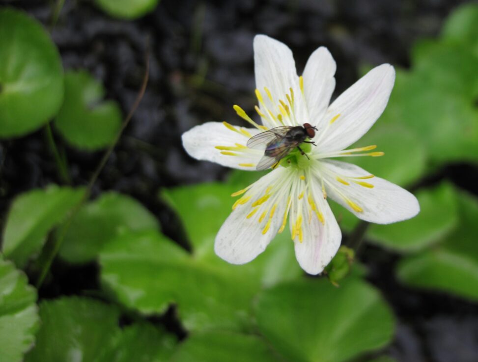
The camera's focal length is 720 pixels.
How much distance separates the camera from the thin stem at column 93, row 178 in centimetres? 10.3 cm.
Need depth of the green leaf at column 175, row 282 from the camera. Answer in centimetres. 10.5 cm.
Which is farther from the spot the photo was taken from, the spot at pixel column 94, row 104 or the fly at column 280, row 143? The spot at pixel column 94, row 104.
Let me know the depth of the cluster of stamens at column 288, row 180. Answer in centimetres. 8.8 cm.
